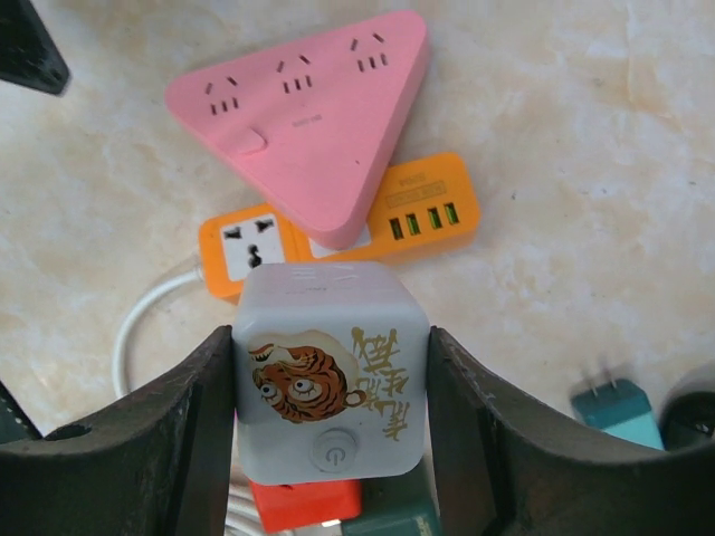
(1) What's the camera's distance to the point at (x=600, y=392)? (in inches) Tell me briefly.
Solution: The distance from the camera to the point at (x=600, y=392) is 12.5 inches.
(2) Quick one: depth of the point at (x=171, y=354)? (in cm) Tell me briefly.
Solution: From the viewpoint of this photo, the point at (x=171, y=354) is 32.4 centimetres away.
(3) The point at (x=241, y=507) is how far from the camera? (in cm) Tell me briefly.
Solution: From the viewpoint of this photo, the point at (x=241, y=507) is 31.8 centimetres away.
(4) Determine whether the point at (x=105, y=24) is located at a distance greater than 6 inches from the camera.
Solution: yes
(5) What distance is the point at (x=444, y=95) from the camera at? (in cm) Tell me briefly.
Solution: Measured from the camera, the point at (x=444, y=95) is 29.7 centimetres away.
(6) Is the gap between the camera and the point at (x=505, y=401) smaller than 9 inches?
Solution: yes
